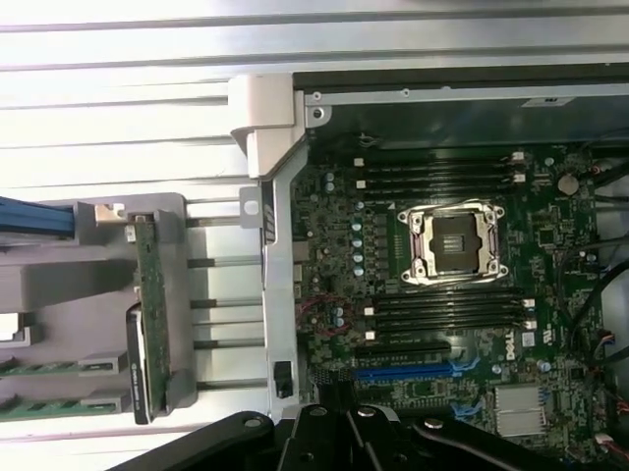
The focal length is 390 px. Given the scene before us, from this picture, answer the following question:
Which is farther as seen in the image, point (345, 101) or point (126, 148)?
point (126, 148)

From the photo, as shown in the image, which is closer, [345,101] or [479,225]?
[345,101]

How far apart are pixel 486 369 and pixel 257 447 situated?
330 mm

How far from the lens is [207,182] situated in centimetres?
37.9

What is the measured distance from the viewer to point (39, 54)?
1.237ft

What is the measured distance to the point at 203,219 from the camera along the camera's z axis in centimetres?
37.9

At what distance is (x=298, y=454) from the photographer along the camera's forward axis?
0.084 m

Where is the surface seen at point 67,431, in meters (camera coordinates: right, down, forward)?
(-0.237, 0.185, 0.369)

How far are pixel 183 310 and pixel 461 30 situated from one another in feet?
1.280

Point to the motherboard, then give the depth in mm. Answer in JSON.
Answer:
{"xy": [550, 325], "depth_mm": 366}

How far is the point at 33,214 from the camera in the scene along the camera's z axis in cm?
28.5

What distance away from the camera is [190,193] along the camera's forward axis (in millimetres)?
379

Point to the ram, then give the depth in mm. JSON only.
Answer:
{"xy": [47, 369], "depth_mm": 350}

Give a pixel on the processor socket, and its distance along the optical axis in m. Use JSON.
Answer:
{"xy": [454, 242], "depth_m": 0.363}

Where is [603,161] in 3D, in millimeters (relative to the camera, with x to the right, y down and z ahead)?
(286, -78, 377)

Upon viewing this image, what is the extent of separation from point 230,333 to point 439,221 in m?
0.227

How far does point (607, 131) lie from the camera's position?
32.7cm

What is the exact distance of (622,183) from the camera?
0.383m

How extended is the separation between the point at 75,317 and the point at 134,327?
0.114 m
